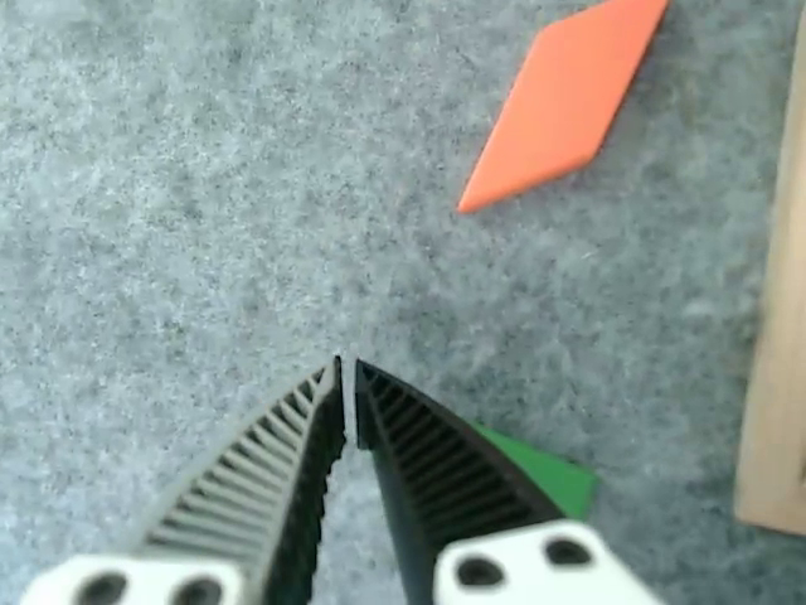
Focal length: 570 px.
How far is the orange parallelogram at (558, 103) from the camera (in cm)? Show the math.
Actual span ≈ 2.5 cm
Endpoints: (514, 82), (609, 128)
Apparent span = sqrt((609 - 514)^2 + (128 - 82)^2) = 106 px
Distance = focal length * actual span / apparent span = 570 * 2.5 / 106 = 13.4 cm
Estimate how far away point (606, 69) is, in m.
0.132
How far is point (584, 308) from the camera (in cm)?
13.8
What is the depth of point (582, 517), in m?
0.133
